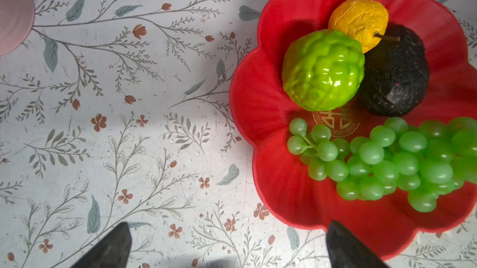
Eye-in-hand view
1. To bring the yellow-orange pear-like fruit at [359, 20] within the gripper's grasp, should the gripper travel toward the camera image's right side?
yes
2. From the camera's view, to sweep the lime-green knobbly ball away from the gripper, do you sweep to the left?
no
